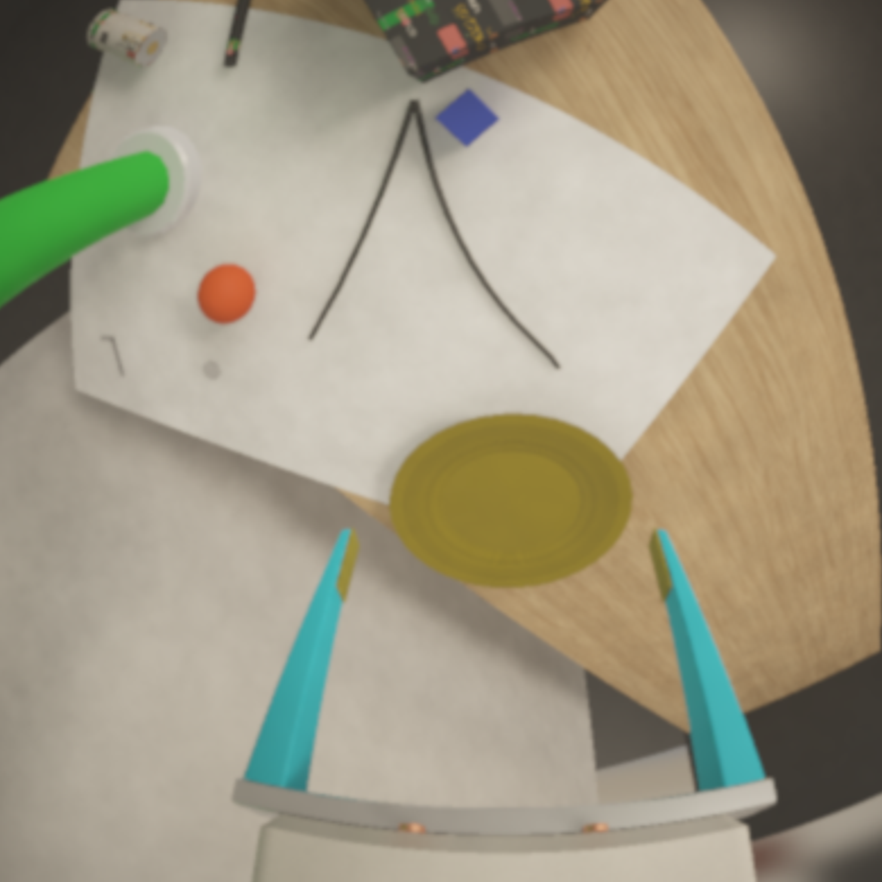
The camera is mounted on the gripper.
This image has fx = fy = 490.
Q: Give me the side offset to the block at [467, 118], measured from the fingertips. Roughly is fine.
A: For the block at [467, 118]: 2 cm left.
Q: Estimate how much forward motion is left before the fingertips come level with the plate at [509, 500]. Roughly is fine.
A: Approx. 26 cm.
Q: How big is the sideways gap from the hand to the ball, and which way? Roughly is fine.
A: For the ball: 20 cm left.
